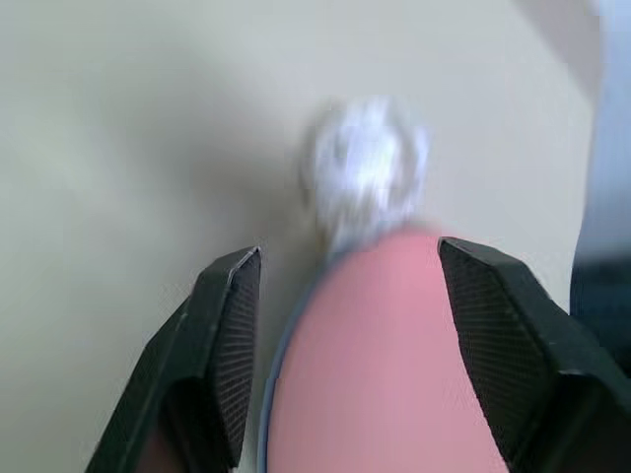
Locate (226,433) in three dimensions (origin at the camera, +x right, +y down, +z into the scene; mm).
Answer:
(-14, 33, 65)

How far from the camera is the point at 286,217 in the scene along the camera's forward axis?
19.4 cm

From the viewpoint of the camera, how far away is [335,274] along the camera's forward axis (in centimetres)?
17.9

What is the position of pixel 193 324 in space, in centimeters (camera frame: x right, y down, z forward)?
(-2.0, 1.5, 6.5)

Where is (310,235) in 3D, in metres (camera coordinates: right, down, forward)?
(0.000, 0.000, 0.196)

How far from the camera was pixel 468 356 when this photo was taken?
8.5 centimetres

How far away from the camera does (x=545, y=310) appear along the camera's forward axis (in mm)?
63

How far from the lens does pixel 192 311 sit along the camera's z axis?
0.220 feet

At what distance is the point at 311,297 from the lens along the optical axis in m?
0.168

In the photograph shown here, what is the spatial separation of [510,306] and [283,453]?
0.107m

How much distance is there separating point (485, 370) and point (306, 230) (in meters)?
0.129

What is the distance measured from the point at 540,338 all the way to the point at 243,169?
0.157 metres

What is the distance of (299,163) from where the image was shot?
207 millimetres

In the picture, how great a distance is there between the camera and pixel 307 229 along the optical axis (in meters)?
0.196

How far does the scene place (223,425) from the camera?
64 mm

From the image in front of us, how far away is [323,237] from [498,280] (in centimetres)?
12.9

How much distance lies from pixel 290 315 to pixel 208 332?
11.1 cm
